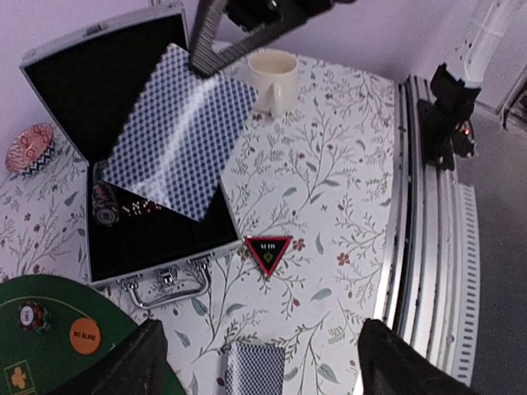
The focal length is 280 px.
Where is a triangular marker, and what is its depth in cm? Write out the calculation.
Position in the image: (268, 248)
Opposite edges: (268, 236), (268, 276)
Span in pixels = 276 − 236 = 40 px
Physical span ≈ 5.2 cm
Distance from the camera = focal length × physical span / span in pixels = 280 × 5.2 / 40 = 36.4 cm
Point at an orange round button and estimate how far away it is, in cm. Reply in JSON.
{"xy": [85, 332], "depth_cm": 28.1}
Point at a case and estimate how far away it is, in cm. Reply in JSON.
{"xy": [88, 76], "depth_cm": 27.5}
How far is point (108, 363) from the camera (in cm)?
6.0
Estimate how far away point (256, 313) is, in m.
0.315
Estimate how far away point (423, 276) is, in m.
0.338
